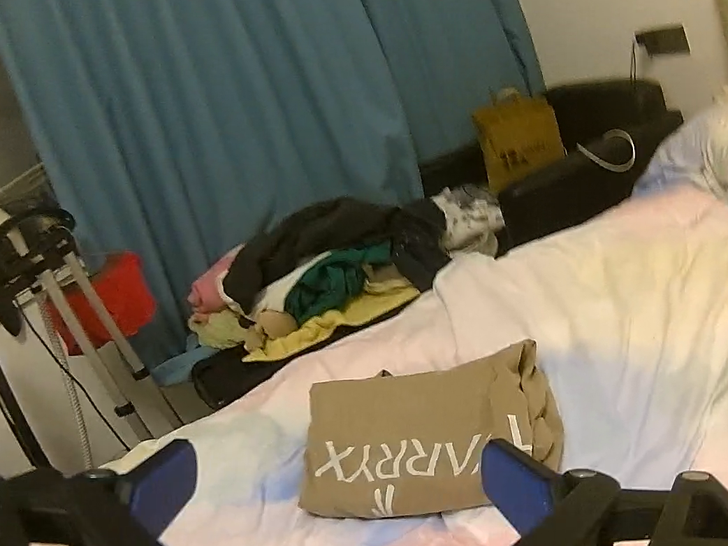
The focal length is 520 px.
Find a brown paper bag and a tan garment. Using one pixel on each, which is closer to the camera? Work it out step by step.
Brown paper bag: pixel (519, 133), depth ≈ 147.6 cm
Tan garment: pixel (395, 446), depth ≈ 46.8 cm
Compare the depths: 46.8 < 147.6
Answer: tan garment
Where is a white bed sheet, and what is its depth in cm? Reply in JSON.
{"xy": [686, 335], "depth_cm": 44.5}
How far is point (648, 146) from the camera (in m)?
1.102
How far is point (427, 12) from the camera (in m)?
1.556
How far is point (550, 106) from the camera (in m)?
1.418
